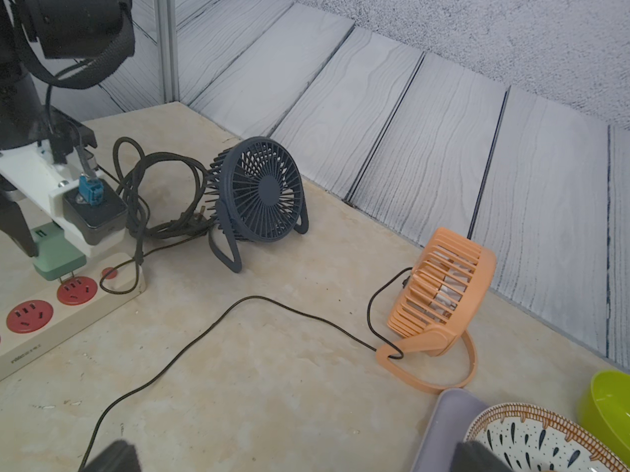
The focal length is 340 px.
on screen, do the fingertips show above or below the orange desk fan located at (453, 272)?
below
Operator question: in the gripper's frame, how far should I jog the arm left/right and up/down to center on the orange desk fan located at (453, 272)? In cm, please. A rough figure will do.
right 15 / down 8
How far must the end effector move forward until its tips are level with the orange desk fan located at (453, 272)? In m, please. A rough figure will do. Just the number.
0.23
